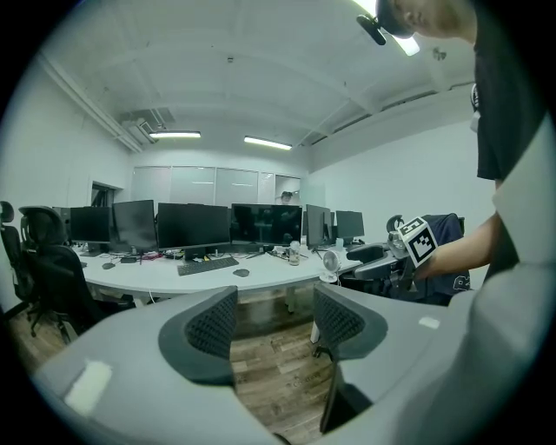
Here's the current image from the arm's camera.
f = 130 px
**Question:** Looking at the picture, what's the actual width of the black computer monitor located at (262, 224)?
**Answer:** 35.1 centimeters

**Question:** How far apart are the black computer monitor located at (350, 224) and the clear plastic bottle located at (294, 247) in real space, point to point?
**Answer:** 96.2 centimeters

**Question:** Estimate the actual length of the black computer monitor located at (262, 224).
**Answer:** 61.2 centimeters

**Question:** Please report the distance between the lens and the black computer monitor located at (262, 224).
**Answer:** 112.5 centimeters

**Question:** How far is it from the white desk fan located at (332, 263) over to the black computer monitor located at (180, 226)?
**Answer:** 106.1 centimeters

